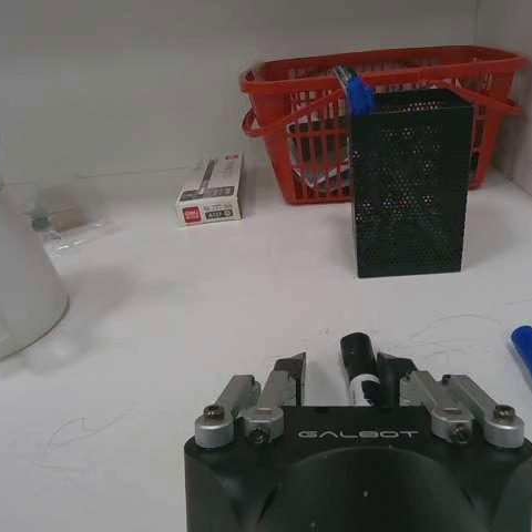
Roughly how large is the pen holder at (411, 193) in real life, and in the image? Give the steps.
Physical size ≈ 12.6 cm
Endpoints: (411, 91), (411, 274)
Apparent size = 274 − 91 = 183 px
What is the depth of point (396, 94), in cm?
29.9
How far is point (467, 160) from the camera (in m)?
0.253
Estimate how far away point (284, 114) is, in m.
0.365
